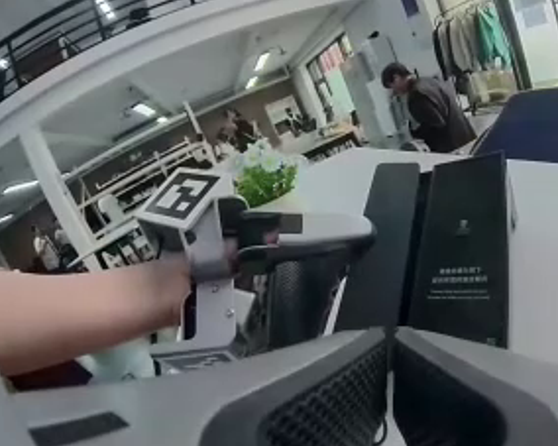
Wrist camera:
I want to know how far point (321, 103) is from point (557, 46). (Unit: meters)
Close to 4.357 meters.
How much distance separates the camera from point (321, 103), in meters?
I'd estimate 5.650 meters.
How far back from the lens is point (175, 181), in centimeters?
About 27.3 centimeters.
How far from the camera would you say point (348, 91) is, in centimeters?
509.8 centimeters from the camera.
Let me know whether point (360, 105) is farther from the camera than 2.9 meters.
yep
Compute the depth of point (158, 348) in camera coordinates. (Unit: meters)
It's 0.201 meters away.
